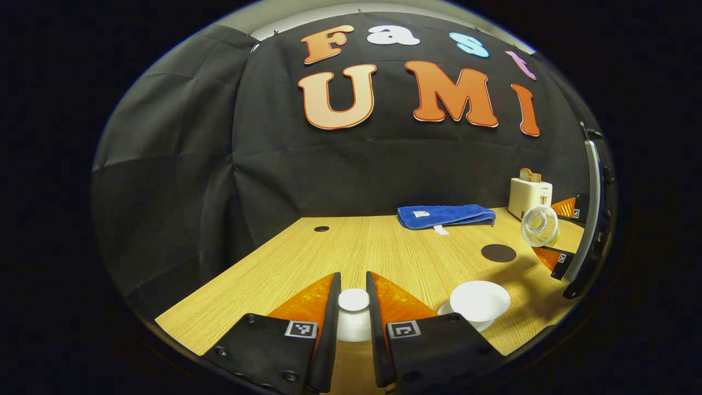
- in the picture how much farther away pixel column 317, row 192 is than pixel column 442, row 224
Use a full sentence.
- The front-to-back separation from pixel column 442, row 224 back to pixel column 317, row 192 is 6.2 inches.
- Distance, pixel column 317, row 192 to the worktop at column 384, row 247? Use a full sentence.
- Measured in 3D, the distance from pixel column 317, row 192 to the worktop at column 384, row 247 is 14.6 inches.
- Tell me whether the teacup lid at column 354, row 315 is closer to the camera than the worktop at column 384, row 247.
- Yes
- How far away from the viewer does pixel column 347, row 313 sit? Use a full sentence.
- The depth of pixel column 347, row 313 is 3.6 inches.
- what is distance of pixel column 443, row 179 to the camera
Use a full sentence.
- Pixel column 443, row 179 appears at a camera distance of 23.6 inches.
